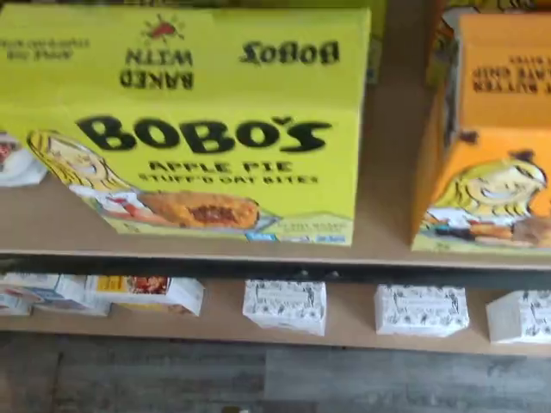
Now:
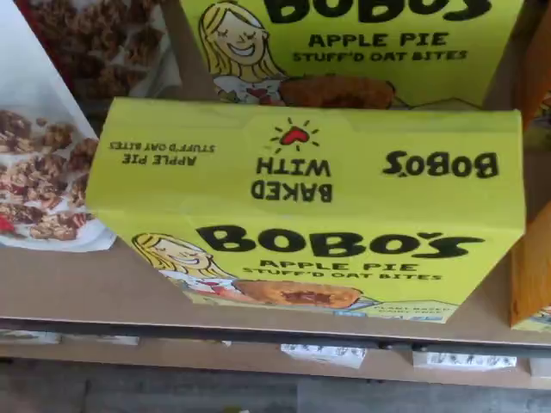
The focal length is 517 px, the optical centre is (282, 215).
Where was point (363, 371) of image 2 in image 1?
[327, 337]
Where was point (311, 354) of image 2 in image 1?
[272, 317]
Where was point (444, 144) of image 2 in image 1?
[293, 34]
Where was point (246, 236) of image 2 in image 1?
[123, 128]
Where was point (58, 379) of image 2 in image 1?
[30, 351]
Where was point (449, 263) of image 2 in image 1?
[316, 159]
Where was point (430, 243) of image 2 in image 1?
[287, 132]
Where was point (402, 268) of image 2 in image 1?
[279, 168]
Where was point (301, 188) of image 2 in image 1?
[166, 76]
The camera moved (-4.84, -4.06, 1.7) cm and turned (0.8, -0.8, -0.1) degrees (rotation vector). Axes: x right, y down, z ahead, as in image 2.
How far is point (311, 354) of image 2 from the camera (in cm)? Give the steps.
In image 1: (272, 317)
Lens distortion: small
Without the rotation = (272, 317) rotated by (-0.8, 0.8, 0.1) degrees = (279, 324)
Shift in x = 279 − 311 = -32 px
Pixels from centre = 279 − 282 = -3 px
Depth = (focal length × move right − pixels from centre × move ahead) ÷ shift = (517 × (-4.84) − (-3) × 1.7) ÷ (-32) = (-2502.28 − (-5.1)) ÷ (-32) = -2497.18 ÷ (-32) = 78.0 cm
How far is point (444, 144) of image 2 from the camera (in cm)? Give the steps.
In image 1: (293, 34)
Lens distortion: small
Without the rotation = (293, 34) rotated by (-0.8, 0.8, 0.1) degrees = (300, 42)
Shift in x = 300 − 444 = -144 px
Pixels from centre = 300 − 282 = 18 px
Depth = (focal length × move right − pixels from centre × move ahead) ÷ shift = (517 × (-4.84) − 18 × 1.7) ÷ (-144) = (-2502.28 − 30.6) ÷ (-144) = -2532.88 ÷ (-144) = 17.6 cm
